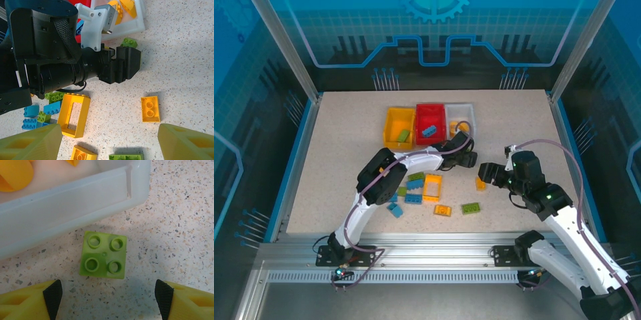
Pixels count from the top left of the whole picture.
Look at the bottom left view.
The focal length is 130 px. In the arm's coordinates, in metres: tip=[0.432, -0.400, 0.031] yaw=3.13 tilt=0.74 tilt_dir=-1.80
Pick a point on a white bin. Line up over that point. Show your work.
White bin: at (66, 203)
Going straight down, the gripper lands at: (105, 285)
Error right in the picture ≈ -0.030 m
Error up in the picture ≈ 0.049 m
Picture right, in the arm's axes = (cos(yaw), sin(yaw)) = (cos(3.13), sin(3.13)) = (-1.000, 0.012)
Picture up, in the arm's axes = (-sin(yaw), cos(yaw)) = (-0.012, -1.000)
Move = error right × picture right + error up × picture up = -0.030 × (-1.000, 0.012) + 0.049 × (-0.012, -1.000) = (0.029, -0.049) m
Target = tip + move = (0.432, -0.400) + (0.029, -0.049) = (0.461, -0.449) m
Distance to move = √(0.029² + (-0.049)²) = 0.057 m
Lined up before the move (within 0.02 m)? 0.057 ≥ 0.02, so no
